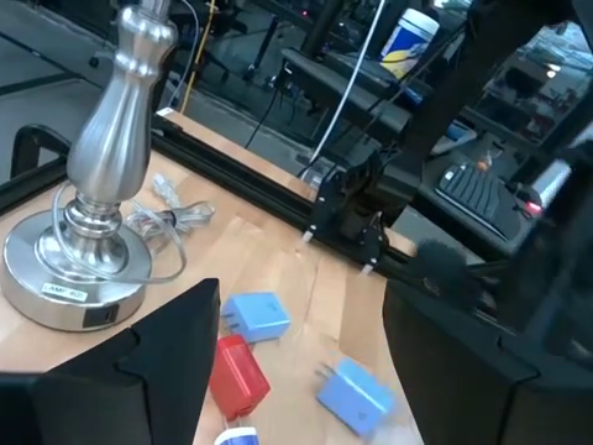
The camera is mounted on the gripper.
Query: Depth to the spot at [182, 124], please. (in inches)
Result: Looks like 28.5in.
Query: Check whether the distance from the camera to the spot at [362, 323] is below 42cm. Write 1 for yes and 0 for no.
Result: 0
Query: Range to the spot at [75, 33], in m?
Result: I'd say 3.135m.
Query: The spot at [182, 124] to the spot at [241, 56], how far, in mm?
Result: roughly 3044mm
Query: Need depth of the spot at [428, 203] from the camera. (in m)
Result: The spot at [428, 203] sits about 0.904m away.
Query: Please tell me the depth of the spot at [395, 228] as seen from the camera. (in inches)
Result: 32.5in or so.
